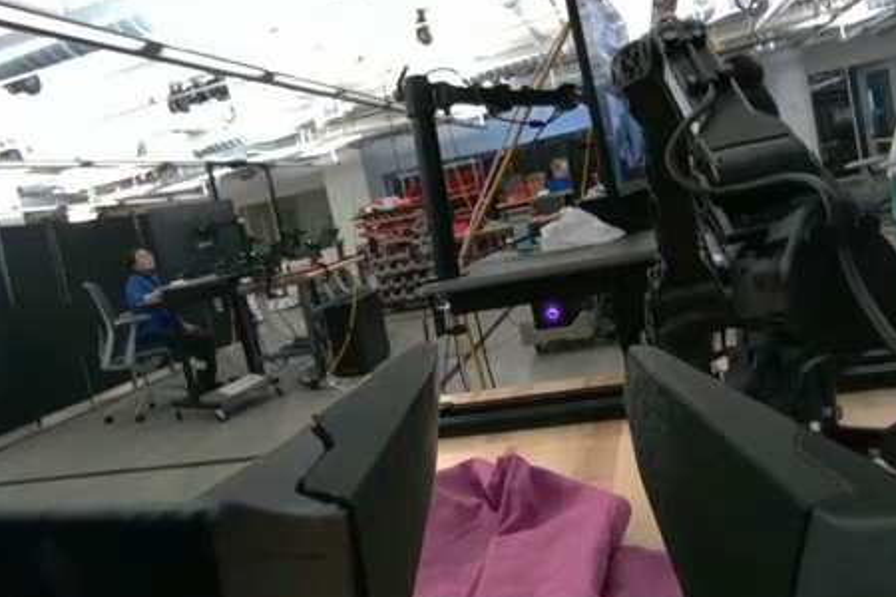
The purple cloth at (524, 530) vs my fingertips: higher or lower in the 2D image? lower
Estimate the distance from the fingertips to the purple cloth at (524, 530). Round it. 45 cm
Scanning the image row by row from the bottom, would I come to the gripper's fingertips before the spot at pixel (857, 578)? no
